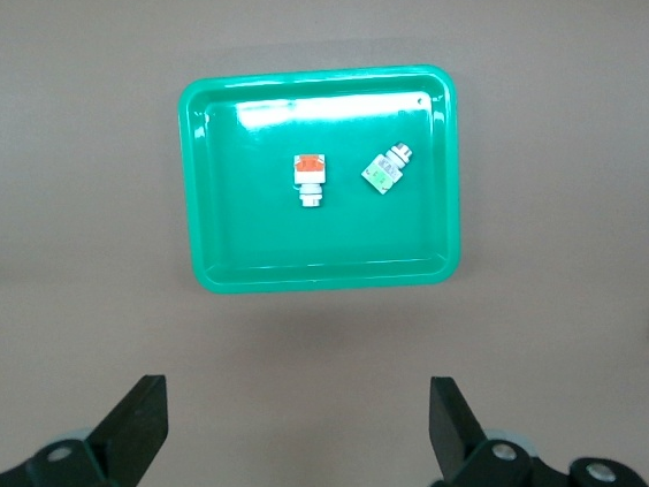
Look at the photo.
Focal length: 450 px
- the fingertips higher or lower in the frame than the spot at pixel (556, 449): higher
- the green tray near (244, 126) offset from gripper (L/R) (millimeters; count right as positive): -96
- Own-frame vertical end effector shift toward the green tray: up
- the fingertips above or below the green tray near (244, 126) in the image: below
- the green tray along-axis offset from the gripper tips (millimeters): 412
